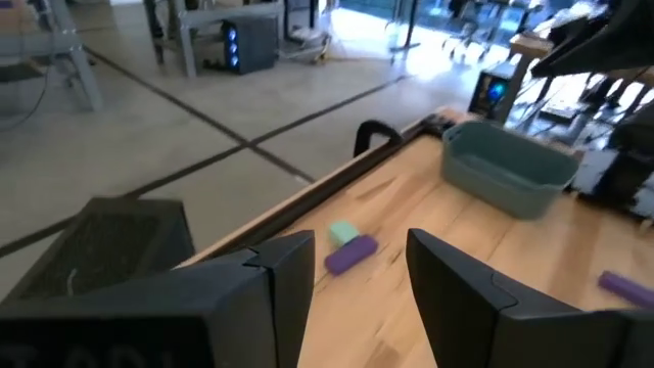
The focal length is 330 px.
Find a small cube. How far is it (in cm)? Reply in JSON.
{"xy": [343, 231], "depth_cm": 45.5}
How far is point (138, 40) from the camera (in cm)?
394.9
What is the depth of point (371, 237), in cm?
45.0
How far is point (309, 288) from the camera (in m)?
0.094
